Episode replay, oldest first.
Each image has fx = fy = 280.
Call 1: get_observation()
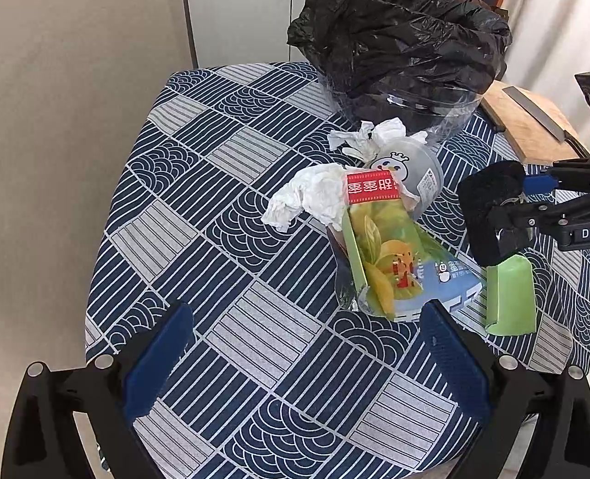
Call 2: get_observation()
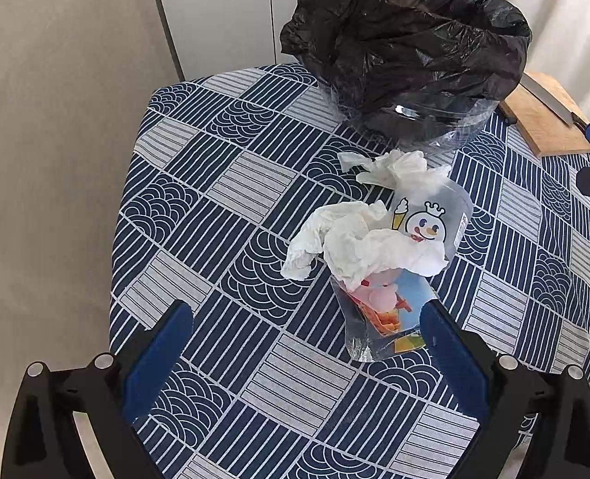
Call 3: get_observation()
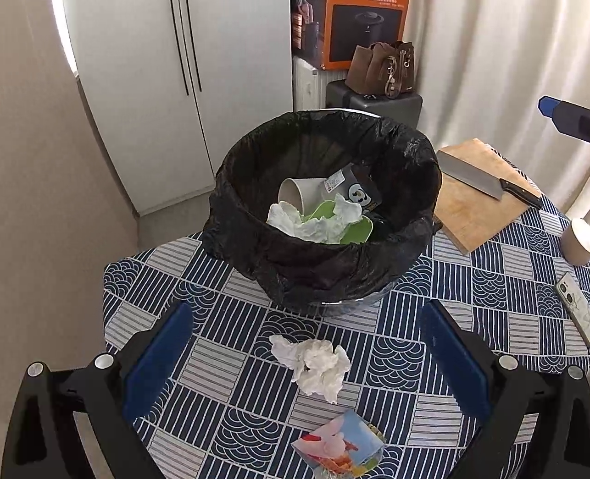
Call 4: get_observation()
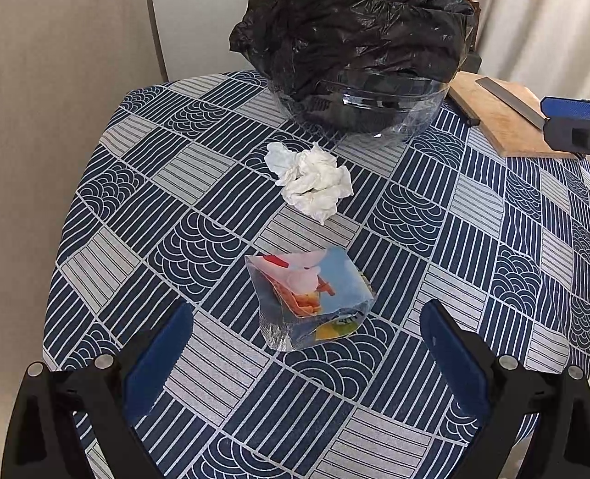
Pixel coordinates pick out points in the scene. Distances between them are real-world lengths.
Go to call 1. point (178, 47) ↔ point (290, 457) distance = 1356 mm
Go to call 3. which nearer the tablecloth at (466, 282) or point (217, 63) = the tablecloth at (466, 282)
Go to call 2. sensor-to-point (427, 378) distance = 214 mm
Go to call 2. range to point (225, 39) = 1099 mm
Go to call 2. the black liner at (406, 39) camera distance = 160 mm
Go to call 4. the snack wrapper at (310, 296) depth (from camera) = 206 mm
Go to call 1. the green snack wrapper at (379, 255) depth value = 187 mm
